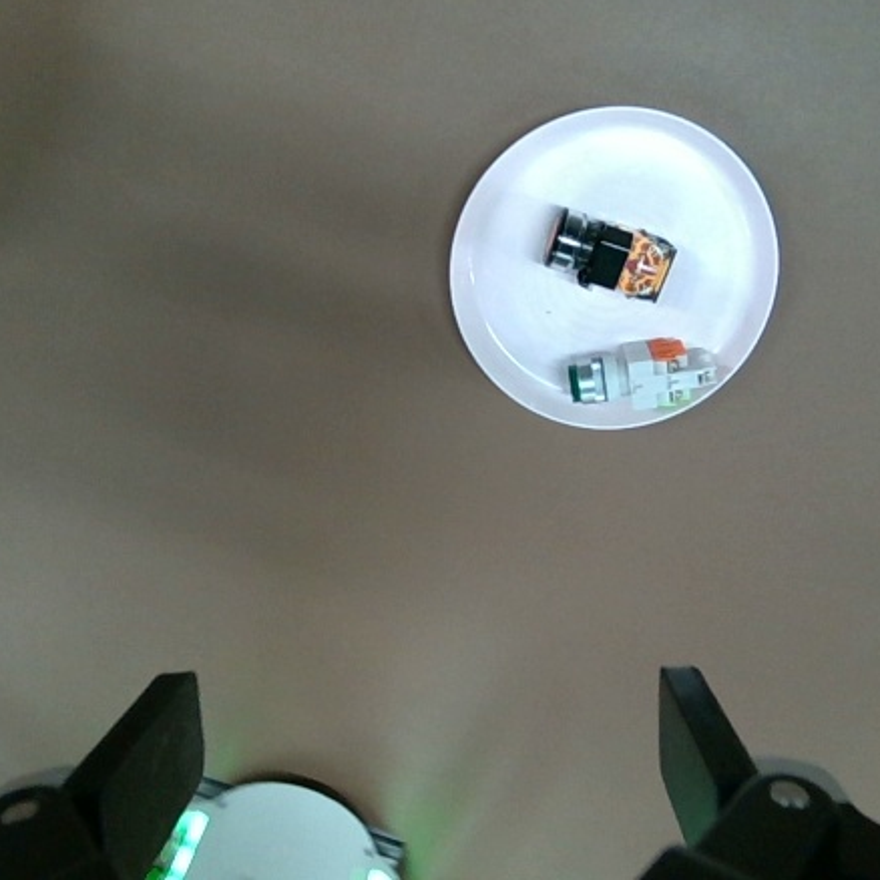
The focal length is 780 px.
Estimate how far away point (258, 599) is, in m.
0.555
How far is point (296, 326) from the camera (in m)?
0.482
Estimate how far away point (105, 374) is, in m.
0.503
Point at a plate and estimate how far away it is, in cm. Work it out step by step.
Location: (651, 171)
Edges: (451, 268), (776, 268)
Size in the image = 776 − 451 = 325 px
Real size ≈ 18.4 cm
Distance from the camera = focal length × real size ÷ size in the image = 780 × 18.4 ÷ 325 = 44.2 cm
